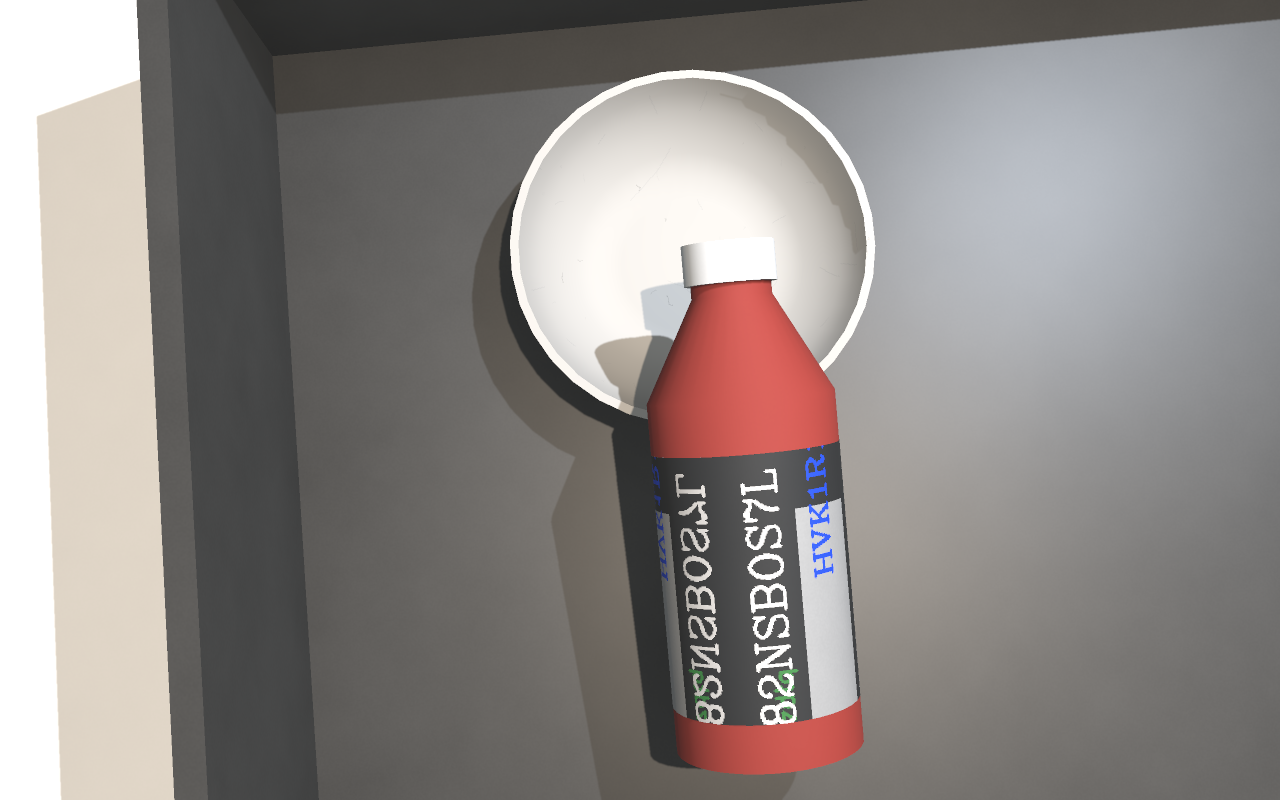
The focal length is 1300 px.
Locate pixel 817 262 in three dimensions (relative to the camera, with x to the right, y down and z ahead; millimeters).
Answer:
(65, -51, 479)

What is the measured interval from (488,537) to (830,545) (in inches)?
5.45

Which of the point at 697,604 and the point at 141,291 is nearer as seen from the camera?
the point at 697,604

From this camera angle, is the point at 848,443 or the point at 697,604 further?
the point at 848,443

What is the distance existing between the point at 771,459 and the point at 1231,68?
0.264m

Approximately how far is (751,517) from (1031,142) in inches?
8.20

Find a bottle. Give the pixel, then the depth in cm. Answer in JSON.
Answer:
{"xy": [752, 528], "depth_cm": 38.9}

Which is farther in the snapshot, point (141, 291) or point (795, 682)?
point (141, 291)

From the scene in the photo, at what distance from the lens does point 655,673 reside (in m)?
0.471

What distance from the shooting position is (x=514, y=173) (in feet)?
1.629

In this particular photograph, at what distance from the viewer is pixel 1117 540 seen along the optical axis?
1.565 ft

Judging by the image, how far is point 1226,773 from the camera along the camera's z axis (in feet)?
1.527

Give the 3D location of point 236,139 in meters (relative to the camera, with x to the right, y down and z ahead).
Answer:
(-0.137, -0.089, 0.442)

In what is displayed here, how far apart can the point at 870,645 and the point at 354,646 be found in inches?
7.38

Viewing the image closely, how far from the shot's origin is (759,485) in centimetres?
38.9

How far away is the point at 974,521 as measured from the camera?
18.82 inches

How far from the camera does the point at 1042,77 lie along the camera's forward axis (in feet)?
1.646

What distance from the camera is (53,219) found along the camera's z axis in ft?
1.632
